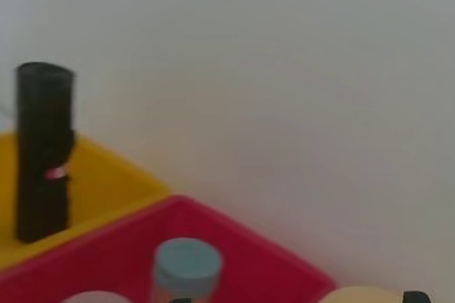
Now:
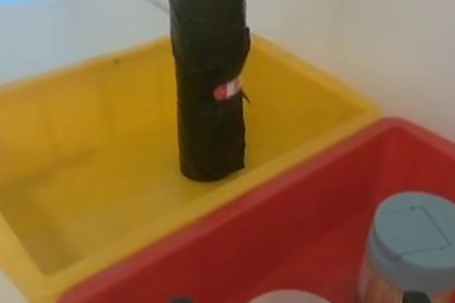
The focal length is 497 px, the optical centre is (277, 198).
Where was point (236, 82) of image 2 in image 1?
[64, 168]
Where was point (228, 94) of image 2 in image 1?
[57, 176]
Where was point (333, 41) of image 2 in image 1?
[141, 141]
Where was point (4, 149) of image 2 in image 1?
out of view
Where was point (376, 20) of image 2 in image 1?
[171, 129]
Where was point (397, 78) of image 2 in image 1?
[186, 170]
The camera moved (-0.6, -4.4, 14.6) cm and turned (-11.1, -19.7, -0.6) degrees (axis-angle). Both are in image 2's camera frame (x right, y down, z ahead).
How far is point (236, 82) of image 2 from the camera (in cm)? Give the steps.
Match in image 1: (64, 168)
Lens distortion: small
Without the rotation = (64, 168) rotated by (11.1, 19.7, 0.6) degrees = (245, 73)
Shift in x = 245 - 236 = 9 px, too small to triangulate
Depth by eye: about 32.1 cm
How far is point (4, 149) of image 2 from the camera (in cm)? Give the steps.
Match in image 1: out of view, so can't triangulate
Depth by eye: about 34.1 cm
